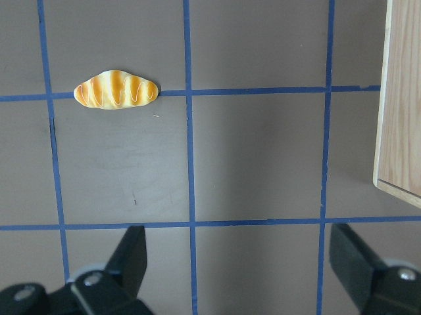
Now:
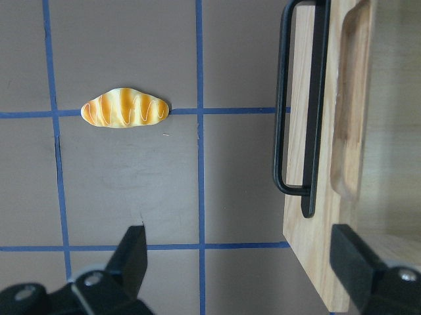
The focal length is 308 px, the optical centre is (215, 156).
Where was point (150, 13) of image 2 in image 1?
out of view
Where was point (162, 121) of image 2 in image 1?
[152, 102]
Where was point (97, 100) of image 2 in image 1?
[89, 81]
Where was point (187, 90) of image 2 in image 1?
[175, 72]
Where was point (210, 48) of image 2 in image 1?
[197, 31]
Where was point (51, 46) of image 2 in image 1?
[45, 31]
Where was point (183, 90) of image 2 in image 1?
[172, 72]
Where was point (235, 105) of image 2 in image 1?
[222, 87]
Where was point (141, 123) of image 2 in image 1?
[131, 104]
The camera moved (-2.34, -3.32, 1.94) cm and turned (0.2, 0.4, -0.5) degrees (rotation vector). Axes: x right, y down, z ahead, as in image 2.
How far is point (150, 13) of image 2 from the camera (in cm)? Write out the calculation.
Match in image 1: out of view, so can't triangulate
Depth by eye ~ 48.1 cm
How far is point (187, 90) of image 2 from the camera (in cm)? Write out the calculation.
Match in image 1: (175, 72)
Lens distortion: small
Without the rotation = (175, 72) rotated by (-0.2, -0.4, 0.5) degrees = (174, 73)
Disparity in y = 73 - 90 = -17 px
Pixels from centre = 73 - 156 = -83 px
Depth = (focal length * move down - pixels from centre * move ahead) / disparity = (308 * (-3.32) - (-83) * 1.94) / (-17) = (-1022.56 - (-161.02)) / (-17) = -861.54 / (-17) = 50.7 cm
